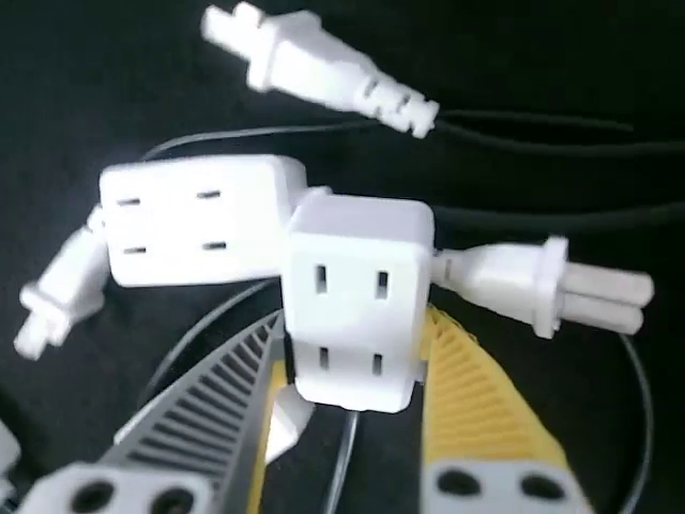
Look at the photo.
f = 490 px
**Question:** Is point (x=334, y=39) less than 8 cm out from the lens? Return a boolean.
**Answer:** false

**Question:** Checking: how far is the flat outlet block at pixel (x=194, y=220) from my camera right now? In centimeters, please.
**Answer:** around 11.3 cm

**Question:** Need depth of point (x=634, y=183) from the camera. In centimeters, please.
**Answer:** around 10.8 cm

